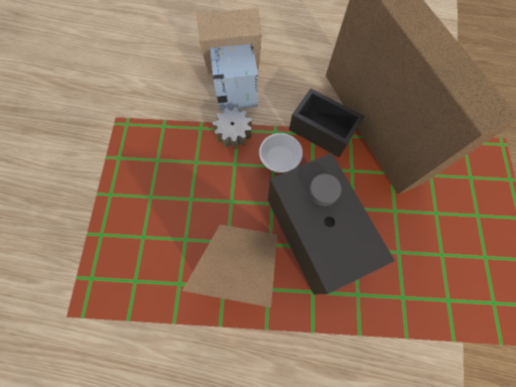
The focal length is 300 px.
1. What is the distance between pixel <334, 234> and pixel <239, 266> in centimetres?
9.6cm.
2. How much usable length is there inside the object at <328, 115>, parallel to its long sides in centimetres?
6.7cm.
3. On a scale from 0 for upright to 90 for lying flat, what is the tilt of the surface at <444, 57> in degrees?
90 degrees.
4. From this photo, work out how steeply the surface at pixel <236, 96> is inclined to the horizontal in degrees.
90 degrees.
